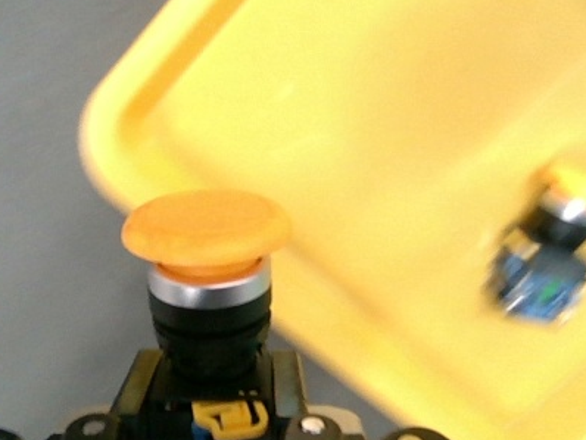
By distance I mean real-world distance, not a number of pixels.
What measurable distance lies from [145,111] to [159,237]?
0.155m

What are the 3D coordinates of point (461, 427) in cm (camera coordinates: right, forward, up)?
(9.5, 34.0, -11.8)

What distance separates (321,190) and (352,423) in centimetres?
16.1

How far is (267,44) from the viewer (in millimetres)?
265

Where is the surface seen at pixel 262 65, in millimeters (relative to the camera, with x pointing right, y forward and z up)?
(-15, 269, 74)

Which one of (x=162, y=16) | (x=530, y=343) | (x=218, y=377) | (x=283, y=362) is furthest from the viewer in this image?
(x=530, y=343)

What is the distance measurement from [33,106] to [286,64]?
0.125 meters

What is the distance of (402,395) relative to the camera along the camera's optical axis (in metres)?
0.318

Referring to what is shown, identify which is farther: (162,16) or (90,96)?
(90,96)

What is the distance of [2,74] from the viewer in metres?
0.257

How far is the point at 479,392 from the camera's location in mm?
357

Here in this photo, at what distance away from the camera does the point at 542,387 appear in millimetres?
361

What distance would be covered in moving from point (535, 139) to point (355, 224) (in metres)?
0.101

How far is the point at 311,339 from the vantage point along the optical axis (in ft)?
0.967

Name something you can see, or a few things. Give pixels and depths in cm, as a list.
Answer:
- yellow-capped button (205, 230): 12.5 cm

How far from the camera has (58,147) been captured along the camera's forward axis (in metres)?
0.273

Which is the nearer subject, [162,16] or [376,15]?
[162,16]

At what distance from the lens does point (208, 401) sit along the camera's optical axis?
128mm
